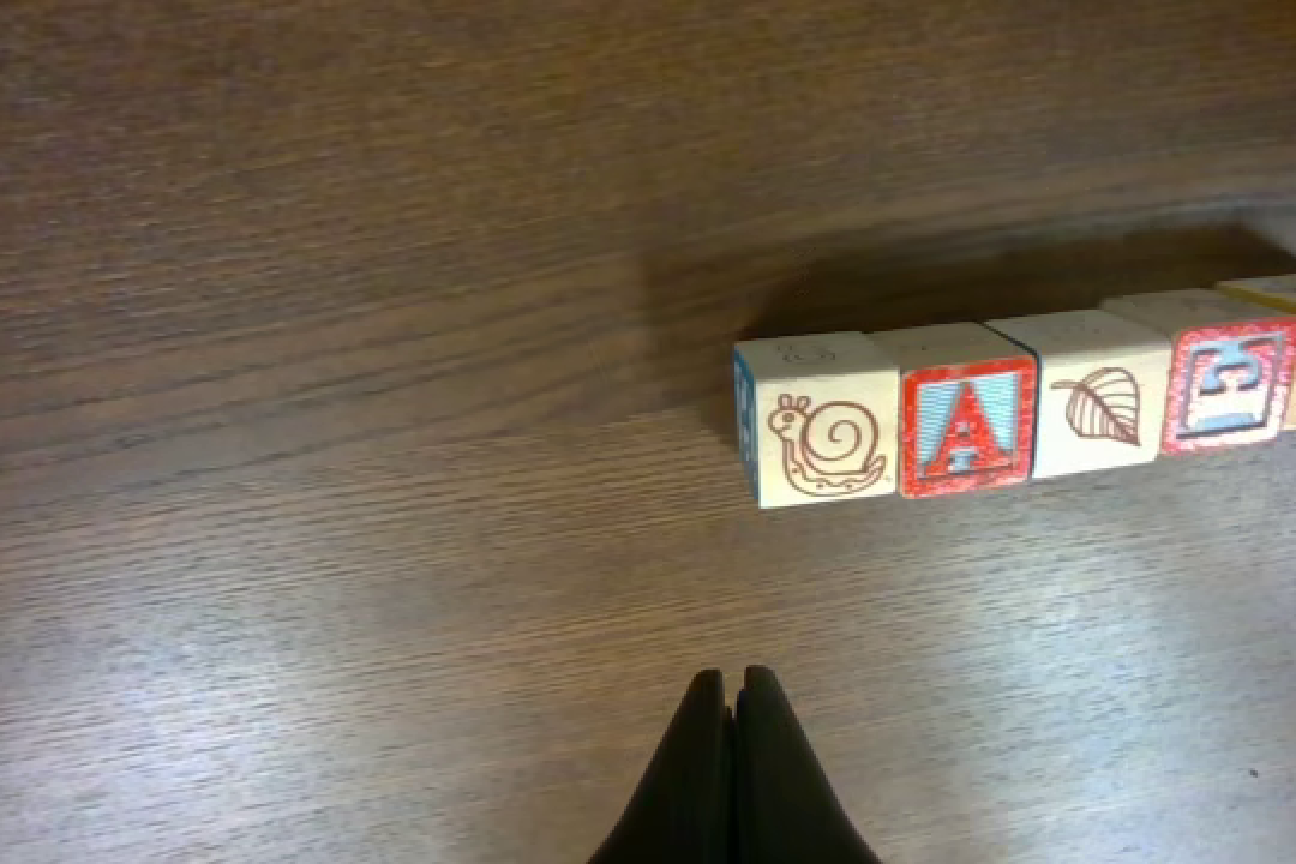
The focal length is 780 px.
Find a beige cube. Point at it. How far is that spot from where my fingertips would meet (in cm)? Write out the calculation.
Where the fingertips would meet: pixel (733, 709), depth ≈ 9.5 cm
Beige cube: pixel (1105, 358), depth ≈ 16.5 cm
Ahead = object depth - fingertip depth = 16.5 - 9.5 = 7.0 cm
Right of the fingertips ≈ 7.8 cm
Down from the fingertips ≈ -5.0 cm
Distance = √(ahead² + right² + down²) = √(7.0² + 7.8² + (-5.0)²) = 11.6 cm
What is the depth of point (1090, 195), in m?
0.183
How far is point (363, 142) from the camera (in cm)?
15.8
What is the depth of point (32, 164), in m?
0.151
